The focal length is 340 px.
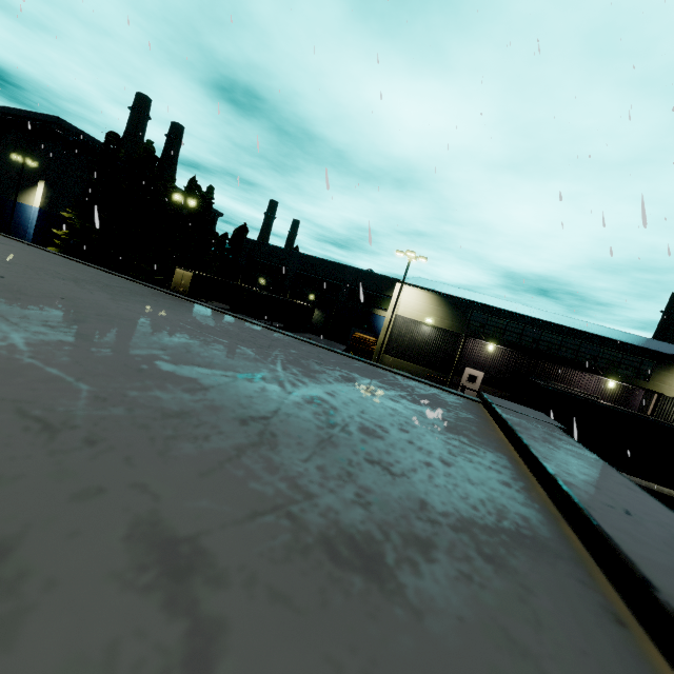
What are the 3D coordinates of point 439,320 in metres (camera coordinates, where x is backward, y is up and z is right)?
(-27.16, 1.32, 8.27)

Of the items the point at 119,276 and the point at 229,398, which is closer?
the point at 229,398

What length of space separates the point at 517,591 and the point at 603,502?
283 mm

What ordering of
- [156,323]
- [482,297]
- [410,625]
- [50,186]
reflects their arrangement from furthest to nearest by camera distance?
[50,186], [482,297], [156,323], [410,625]

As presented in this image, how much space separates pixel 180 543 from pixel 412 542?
0.18 m

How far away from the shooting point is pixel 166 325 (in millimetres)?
847

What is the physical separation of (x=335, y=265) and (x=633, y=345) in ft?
104

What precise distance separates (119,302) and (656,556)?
1.17 m

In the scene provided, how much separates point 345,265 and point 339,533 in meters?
45.3

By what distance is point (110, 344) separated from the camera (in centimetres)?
56

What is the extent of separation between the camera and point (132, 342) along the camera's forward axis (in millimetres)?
610

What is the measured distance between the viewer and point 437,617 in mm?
217

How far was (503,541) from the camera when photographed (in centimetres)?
33

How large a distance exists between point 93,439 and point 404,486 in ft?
1.03

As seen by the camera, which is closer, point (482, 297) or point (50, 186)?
point (482, 297)

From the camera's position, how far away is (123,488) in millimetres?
244

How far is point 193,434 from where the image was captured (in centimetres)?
35

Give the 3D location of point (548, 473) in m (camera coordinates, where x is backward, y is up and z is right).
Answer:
(-0.52, -0.21, 0.32)

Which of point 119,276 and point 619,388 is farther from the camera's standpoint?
point 619,388

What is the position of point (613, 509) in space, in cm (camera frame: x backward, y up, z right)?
(-44, -22, 36)

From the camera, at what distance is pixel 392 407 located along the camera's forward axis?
2.41 ft

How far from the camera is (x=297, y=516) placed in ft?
0.89

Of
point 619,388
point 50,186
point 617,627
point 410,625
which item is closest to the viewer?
point 410,625
